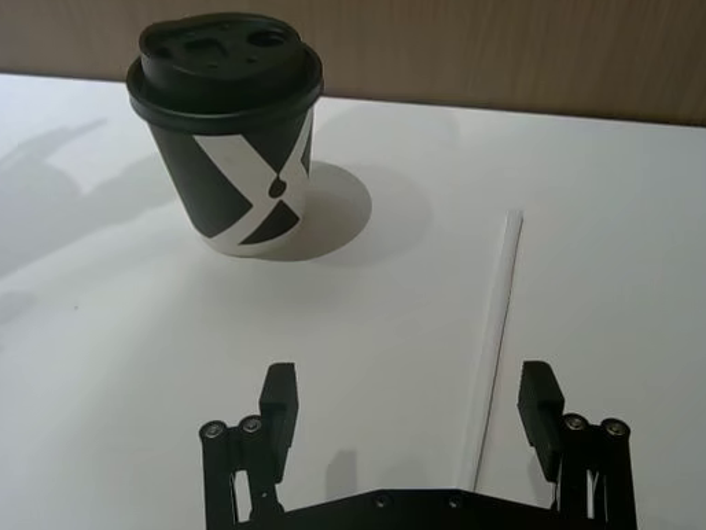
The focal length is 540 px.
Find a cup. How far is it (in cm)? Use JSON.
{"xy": [224, 87], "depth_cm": 22.5}
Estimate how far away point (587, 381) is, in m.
0.255
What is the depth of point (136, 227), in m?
0.317
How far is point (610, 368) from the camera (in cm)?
26.0
